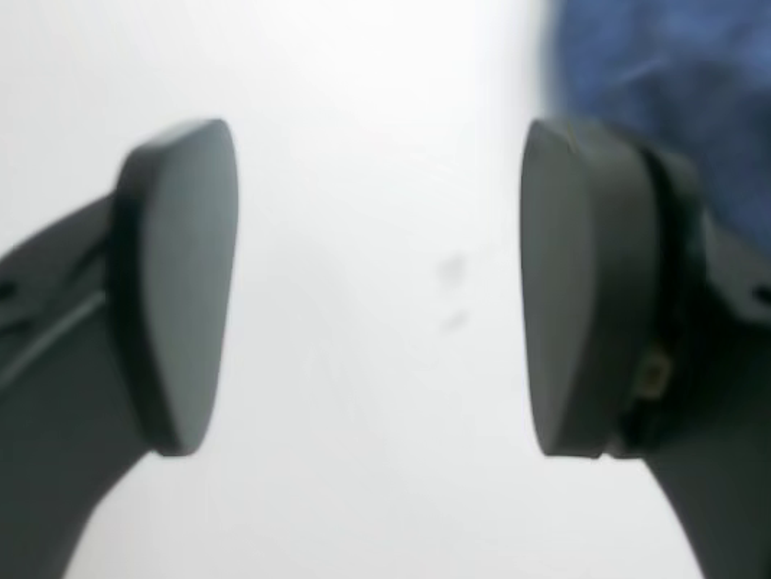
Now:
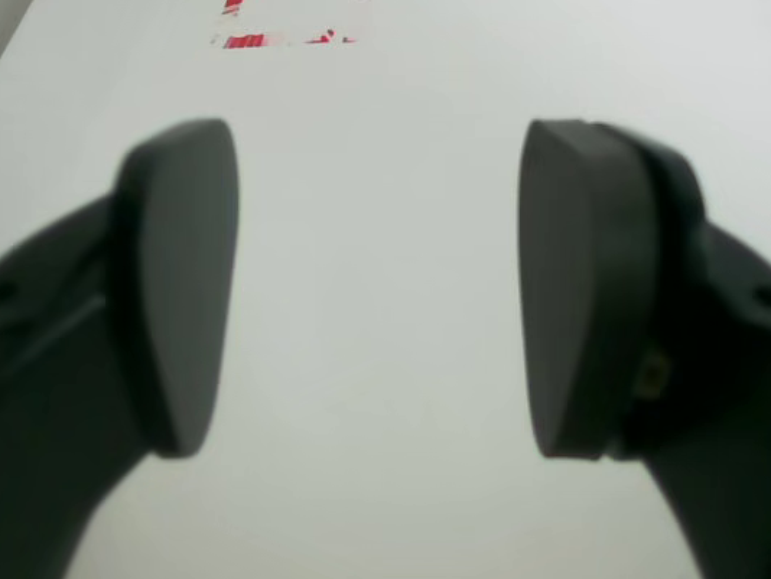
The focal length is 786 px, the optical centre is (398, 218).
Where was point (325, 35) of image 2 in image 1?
out of view
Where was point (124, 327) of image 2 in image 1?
on the gripper
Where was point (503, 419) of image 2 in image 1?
hidden
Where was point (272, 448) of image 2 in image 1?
out of view
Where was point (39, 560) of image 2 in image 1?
on the gripper
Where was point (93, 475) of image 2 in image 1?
on the gripper
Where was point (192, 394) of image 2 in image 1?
on the gripper
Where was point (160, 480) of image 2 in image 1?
out of view
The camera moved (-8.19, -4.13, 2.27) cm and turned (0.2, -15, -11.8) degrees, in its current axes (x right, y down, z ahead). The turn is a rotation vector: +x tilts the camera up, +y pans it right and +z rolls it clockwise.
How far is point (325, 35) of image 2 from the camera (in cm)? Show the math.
In image 1: out of view, so can't triangulate
Depth by eye: about 38.2 cm
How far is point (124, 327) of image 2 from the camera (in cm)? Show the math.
In image 1: it moves with the camera, so can't triangulate
Depth by eye: about 8.8 cm
